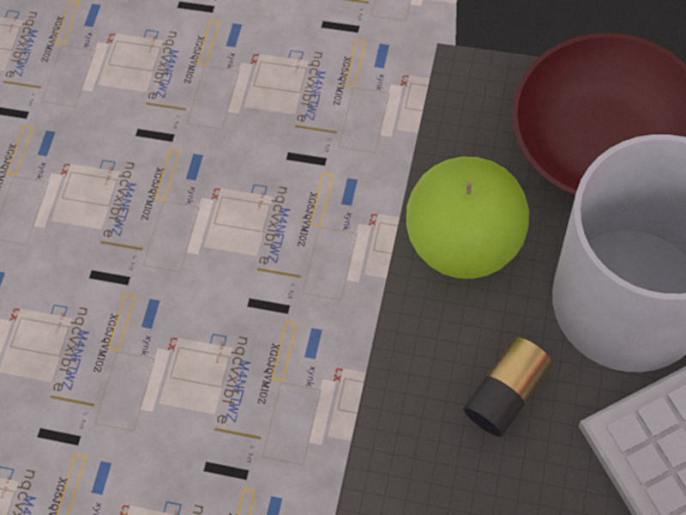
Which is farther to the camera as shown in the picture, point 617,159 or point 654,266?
point 654,266

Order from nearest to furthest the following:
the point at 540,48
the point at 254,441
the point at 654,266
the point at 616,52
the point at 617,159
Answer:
the point at 617,159 < the point at 654,266 < the point at 616,52 < the point at 540,48 < the point at 254,441

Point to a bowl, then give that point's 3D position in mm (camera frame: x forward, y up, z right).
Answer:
(596, 102), at (686, 96, 157)

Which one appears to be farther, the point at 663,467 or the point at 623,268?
the point at 623,268

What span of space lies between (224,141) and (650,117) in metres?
1.160

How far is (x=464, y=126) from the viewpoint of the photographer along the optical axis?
0.692 metres

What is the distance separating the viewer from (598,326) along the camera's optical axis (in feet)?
1.907

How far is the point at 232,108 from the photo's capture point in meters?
1.794

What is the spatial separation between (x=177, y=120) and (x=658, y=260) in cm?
125.6

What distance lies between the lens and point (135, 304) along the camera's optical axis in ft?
5.484

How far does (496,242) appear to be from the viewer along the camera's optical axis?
603 millimetres

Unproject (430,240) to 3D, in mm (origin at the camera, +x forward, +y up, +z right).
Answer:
(609, 9, 48)

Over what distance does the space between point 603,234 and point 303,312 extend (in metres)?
1.020

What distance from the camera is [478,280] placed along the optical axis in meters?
0.650

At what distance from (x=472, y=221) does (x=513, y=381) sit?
89 mm

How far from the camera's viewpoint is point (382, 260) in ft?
5.473

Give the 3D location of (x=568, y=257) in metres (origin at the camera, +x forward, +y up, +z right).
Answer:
(0.571, 0.000, 0.116)

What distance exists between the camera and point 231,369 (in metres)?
1.619
